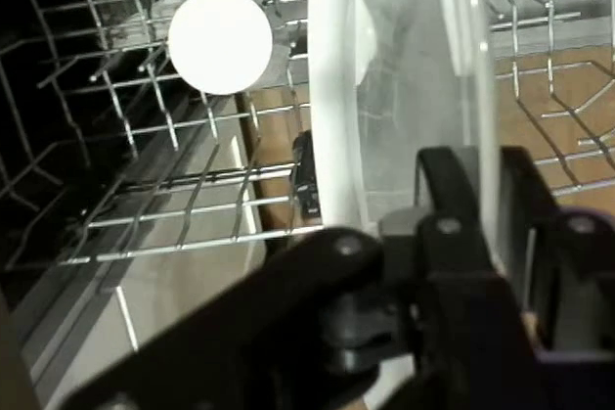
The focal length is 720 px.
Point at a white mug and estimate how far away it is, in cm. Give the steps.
Location: (225, 37)
Edge pixels: (167, 39), (269, 14)
Size in pixels = sqrt((269 - 167)**2 + (39 - 14)**2) = 105 px
Physical size ~ 8.2 cm
Depth = focal length * physical size / size in pixels = 720 * 8.2 / 105 = 56.2 cm
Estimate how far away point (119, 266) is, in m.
0.63
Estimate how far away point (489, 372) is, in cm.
8.5
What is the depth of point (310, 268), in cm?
11.4
